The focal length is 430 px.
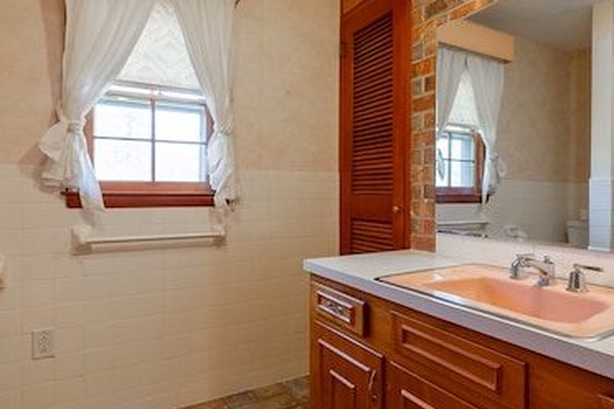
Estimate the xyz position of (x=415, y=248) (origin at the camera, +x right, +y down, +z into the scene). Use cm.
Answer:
(55, 22, 211)

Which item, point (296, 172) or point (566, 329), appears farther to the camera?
point (296, 172)

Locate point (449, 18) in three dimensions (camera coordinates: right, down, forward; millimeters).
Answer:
(659, -848, 1882)

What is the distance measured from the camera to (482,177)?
175cm

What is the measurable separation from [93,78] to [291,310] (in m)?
1.61

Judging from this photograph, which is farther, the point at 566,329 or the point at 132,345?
the point at 132,345

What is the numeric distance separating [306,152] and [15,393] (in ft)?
5.94

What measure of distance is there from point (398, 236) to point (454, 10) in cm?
111

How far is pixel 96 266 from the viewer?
2.19 m

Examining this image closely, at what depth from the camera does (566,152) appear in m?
1.42

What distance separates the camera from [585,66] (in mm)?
1359

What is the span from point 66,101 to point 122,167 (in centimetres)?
38

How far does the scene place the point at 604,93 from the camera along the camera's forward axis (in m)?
1.30

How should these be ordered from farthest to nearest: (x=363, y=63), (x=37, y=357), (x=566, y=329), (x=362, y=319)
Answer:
(x=363, y=63) > (x=37, y=357) > (x=362, y=319) > (x=566, y=329)

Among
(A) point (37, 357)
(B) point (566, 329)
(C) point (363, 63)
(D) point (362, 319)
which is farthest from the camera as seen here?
(C) point (363, 63)

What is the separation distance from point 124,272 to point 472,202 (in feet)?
5.58

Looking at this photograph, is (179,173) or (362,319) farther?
(179,173)

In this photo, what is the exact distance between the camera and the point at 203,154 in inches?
96.0

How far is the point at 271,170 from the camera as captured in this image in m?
2.56

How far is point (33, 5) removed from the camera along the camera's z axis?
205cm

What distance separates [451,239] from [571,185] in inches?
23.4

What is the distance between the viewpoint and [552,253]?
147 centimetres

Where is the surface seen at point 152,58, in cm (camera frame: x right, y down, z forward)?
(-77, -75, 228)
